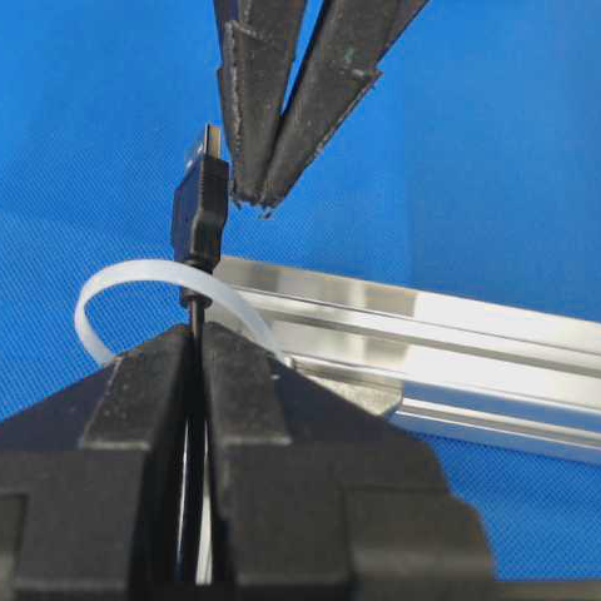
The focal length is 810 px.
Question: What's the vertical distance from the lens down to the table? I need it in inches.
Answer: 7.9 inches.

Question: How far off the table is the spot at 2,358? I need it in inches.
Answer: 0.0 inches.

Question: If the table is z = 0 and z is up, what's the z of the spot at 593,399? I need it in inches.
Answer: 1.2 inches.

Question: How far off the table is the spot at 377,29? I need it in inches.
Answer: 4.5 inches.

